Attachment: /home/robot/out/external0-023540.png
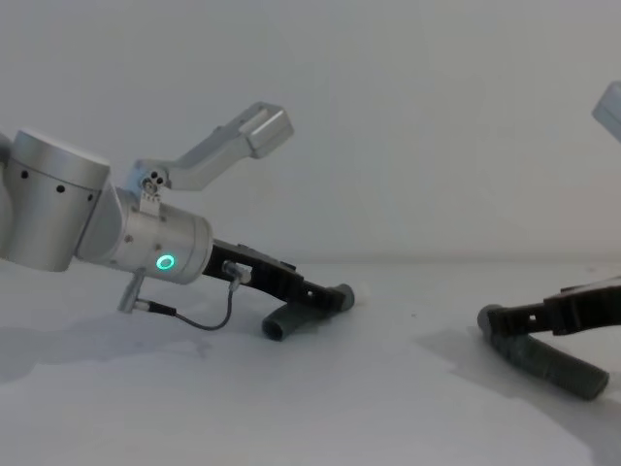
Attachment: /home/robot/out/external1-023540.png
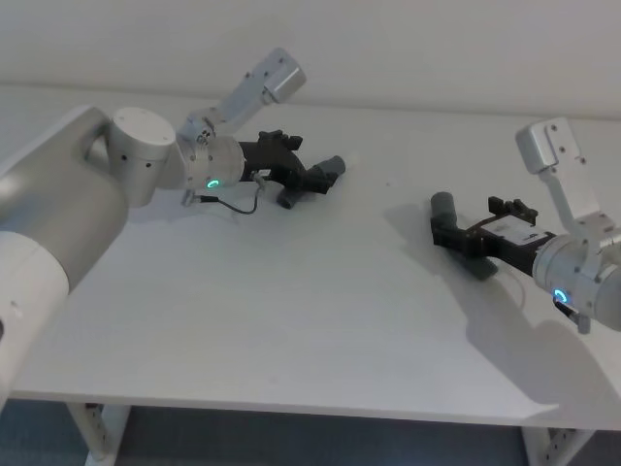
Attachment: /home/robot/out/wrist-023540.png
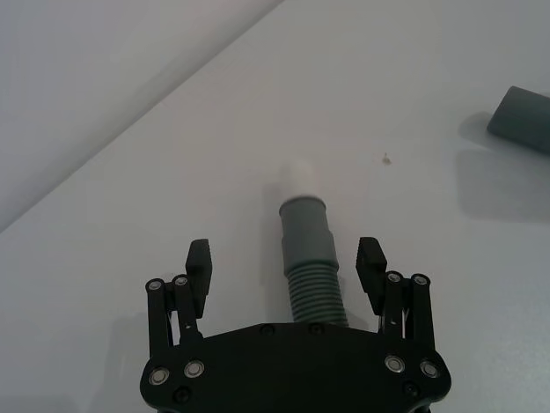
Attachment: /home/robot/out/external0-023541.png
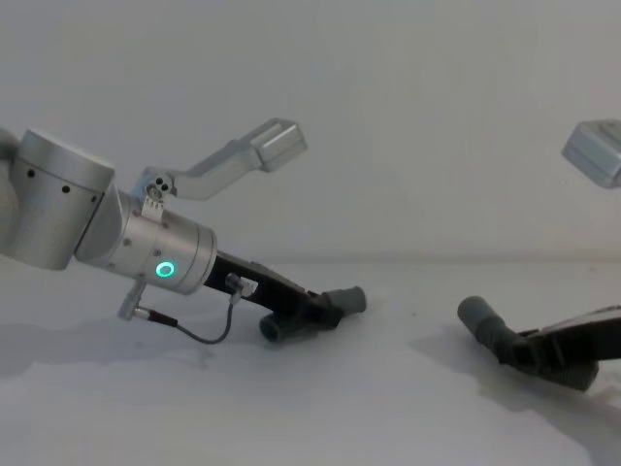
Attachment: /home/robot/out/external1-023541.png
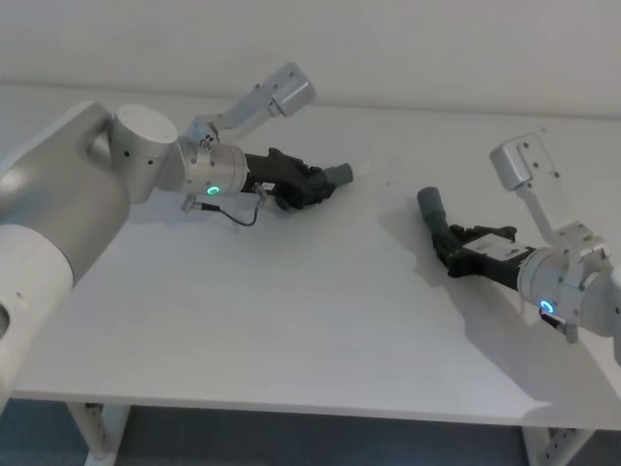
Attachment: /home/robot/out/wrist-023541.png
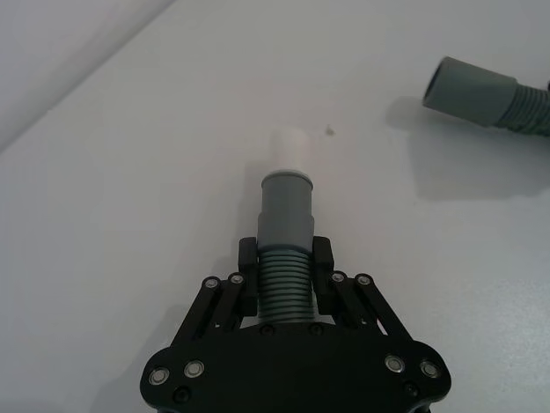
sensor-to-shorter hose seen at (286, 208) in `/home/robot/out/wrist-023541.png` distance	16.4 cm.
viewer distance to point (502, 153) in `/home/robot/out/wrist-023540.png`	21.7 cm.
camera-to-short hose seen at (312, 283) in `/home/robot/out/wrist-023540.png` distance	14.3 cm.
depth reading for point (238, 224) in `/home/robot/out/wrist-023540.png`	17.6 cm.
